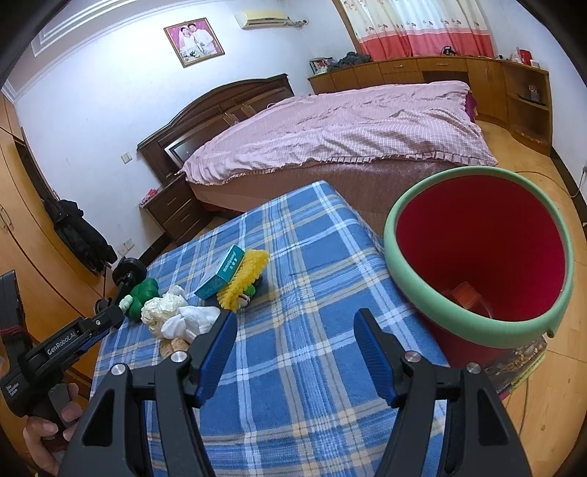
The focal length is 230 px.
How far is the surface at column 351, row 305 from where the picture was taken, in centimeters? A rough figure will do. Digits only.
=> 21
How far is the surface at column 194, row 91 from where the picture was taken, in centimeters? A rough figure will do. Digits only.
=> 169
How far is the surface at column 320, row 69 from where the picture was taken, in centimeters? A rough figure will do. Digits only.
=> 252
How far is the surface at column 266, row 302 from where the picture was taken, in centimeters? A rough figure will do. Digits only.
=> 25
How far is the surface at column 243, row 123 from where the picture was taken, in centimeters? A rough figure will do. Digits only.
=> 189
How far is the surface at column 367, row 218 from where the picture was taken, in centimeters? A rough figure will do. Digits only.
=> 75
